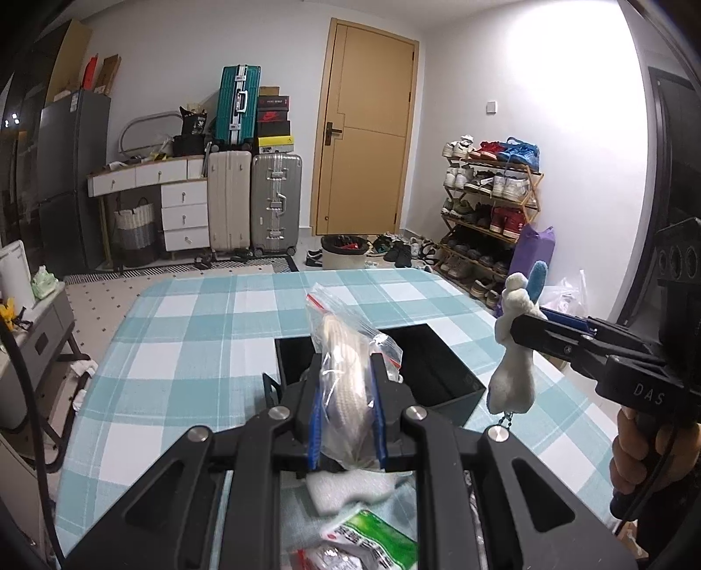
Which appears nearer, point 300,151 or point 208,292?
point 208,292

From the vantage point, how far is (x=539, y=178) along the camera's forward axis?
3.904 feet

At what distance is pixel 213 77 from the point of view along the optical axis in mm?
1429

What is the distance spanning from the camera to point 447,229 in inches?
85.10

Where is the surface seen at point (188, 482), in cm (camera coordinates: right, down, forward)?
(-4.0, 4.8, 4.6)

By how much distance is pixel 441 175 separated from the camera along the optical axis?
2.118 m

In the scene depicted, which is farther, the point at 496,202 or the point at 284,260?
the point at 284,260

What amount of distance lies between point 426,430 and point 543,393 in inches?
14.30

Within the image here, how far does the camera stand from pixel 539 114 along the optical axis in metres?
1.074

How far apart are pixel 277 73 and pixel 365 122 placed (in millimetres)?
926

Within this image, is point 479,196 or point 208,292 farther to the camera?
point 479,196

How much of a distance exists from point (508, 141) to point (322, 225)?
175.5cm

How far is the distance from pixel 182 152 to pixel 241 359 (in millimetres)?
1776

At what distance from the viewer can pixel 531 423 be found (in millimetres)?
252

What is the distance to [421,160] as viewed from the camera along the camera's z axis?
7.688 feet

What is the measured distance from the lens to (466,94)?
5.247ft

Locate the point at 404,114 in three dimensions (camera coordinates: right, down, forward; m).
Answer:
(0.534, -1.726, 2.186)

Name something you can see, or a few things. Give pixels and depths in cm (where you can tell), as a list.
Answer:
- toy [515, 364]: 14.1 cm
- black box [443, 377]: 27.1 cm
- green packet [377, 544]
- teal checked table [184, 351]: 31.6 cm
